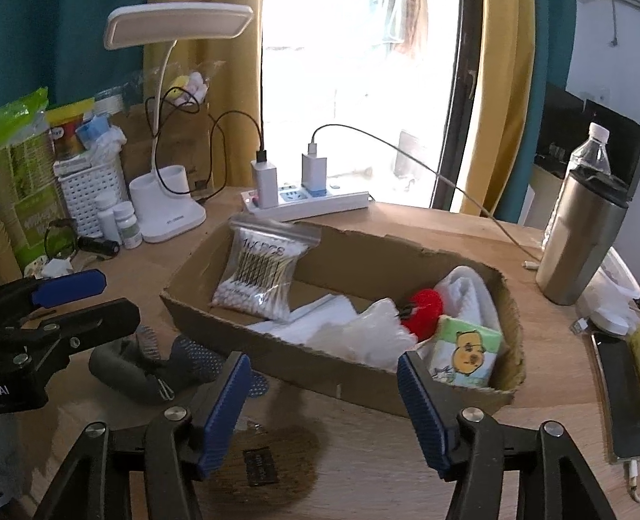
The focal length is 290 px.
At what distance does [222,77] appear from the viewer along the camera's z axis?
45.9 centimetres

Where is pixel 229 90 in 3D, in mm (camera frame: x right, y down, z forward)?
(-173, -326, 477)

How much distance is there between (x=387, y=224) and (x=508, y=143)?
739 millimetres

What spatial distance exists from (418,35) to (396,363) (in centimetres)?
165.2

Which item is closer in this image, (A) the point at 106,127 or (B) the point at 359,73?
(A) the point at 106,127

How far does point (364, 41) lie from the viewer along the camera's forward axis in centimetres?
128.0

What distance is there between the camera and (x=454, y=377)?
0.558ft

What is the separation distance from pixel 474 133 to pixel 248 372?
38.94 inches

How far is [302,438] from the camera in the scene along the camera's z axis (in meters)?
0.158

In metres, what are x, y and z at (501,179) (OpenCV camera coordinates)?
(0.631, -0.291, 0.862)

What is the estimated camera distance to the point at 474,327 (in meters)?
0.176

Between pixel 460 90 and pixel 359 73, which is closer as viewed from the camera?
pixel 460 90

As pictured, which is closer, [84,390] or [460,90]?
[84,390]

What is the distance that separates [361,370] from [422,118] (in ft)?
5.398

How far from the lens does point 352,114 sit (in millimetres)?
1613

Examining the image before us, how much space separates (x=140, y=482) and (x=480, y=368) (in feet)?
0.832

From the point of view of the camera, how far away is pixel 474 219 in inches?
17.65

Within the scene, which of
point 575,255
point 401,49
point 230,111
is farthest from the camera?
point 401,49

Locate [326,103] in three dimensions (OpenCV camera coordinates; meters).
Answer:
(0.039, -0.941, 1.596)

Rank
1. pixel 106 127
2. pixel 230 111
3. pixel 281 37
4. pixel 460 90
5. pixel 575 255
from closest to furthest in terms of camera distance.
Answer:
pixel 575 255 → pixel 106 127 → pixel 230 111 → pixel 460 90 → pixel 281 37

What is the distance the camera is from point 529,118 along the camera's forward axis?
734 mm

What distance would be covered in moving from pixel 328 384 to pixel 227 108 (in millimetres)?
528

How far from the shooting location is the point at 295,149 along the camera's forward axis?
1.822m
